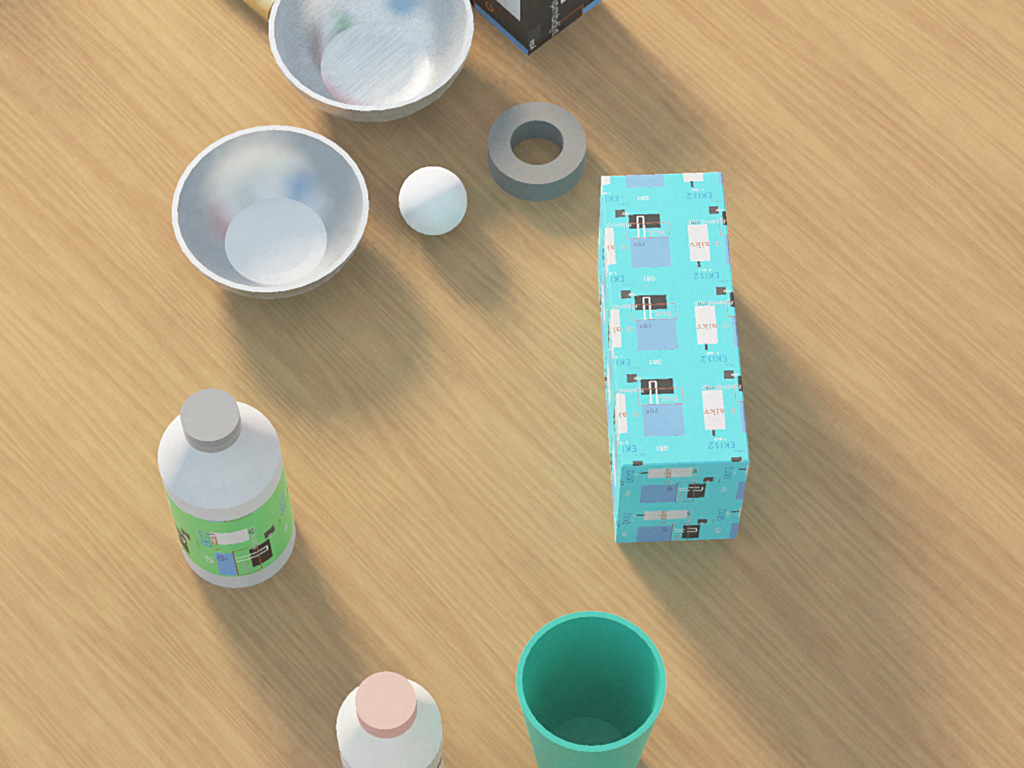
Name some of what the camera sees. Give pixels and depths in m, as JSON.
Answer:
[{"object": "cup", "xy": [590, 691], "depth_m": 1.323}, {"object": "ball", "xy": [433, 201], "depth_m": 1.464}]

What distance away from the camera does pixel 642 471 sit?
1323mm

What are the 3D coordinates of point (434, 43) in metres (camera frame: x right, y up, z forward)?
(-0.047, 0.208, 1.550)

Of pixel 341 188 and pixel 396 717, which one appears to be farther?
pixel 341 188

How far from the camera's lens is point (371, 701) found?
123.7cm

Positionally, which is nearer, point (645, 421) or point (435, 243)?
point (645, 421)

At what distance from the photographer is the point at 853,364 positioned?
1.45m

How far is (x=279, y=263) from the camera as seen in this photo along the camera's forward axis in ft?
4.86

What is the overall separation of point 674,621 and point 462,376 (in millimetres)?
192

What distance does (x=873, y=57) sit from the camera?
5.102 ft

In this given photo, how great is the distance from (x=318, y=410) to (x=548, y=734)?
293mm

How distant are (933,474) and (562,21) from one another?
1.208 feet

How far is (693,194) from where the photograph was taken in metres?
1.39

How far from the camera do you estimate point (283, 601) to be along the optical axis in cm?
138.5

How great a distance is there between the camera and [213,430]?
1273 millimetres

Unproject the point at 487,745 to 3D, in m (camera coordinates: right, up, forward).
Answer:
(-0.013, -0.192, 1.345)

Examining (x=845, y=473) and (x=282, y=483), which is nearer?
(x=282, y=483)

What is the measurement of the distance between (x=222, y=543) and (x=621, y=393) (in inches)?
8.85
